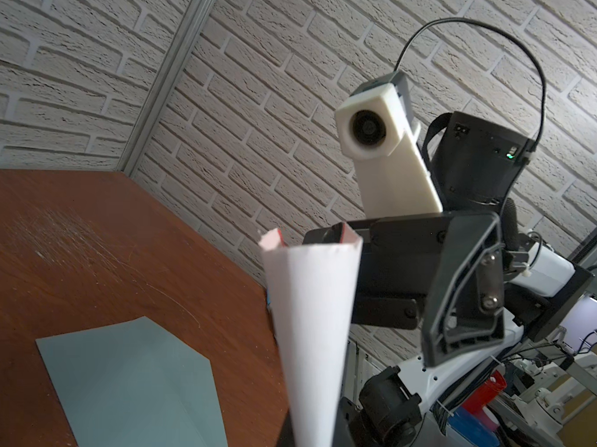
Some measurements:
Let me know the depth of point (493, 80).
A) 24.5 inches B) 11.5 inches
A
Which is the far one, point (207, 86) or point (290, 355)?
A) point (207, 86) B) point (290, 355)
A
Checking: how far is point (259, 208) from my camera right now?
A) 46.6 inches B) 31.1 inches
B
